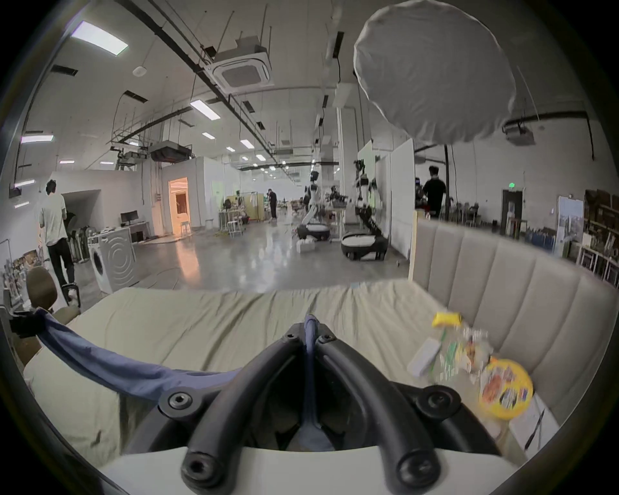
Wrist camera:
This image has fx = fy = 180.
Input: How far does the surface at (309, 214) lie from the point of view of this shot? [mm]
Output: Approximately 3955 mm.
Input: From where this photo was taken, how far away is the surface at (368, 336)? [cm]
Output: Approximately 54.9 cm.
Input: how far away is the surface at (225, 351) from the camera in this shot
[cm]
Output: Approximately 48.8 cm.
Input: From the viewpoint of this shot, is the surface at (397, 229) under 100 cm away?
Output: No.
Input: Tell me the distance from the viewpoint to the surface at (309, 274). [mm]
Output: Approximately 2395 mm.
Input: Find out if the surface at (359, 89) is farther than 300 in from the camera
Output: No.
